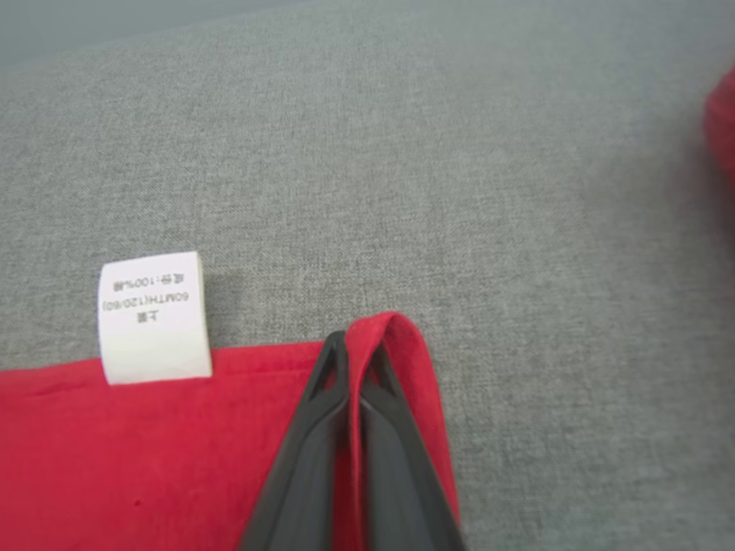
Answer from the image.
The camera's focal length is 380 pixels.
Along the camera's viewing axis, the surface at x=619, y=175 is 11.9 cm out.
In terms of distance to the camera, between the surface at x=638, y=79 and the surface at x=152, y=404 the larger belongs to the surface at x=638, y=79.
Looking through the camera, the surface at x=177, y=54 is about 18.5 cm away.
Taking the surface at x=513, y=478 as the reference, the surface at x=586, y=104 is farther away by 5.1 cm.
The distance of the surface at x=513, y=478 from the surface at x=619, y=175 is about 9.5 cm.
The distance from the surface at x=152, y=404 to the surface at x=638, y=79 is 18.7 cm.
